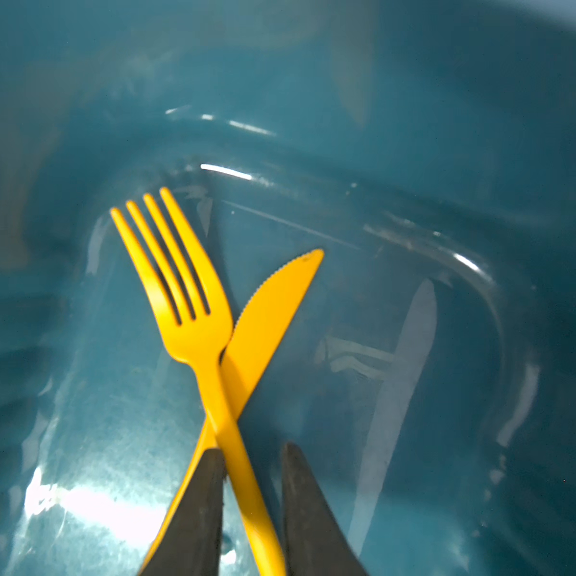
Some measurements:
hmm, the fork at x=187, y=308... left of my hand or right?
left
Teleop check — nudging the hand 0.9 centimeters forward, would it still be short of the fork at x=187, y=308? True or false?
true
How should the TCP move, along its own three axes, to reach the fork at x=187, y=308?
left: 1.6 centimeters, up: 3.7 centimeters and forward: 2.0 centimeters
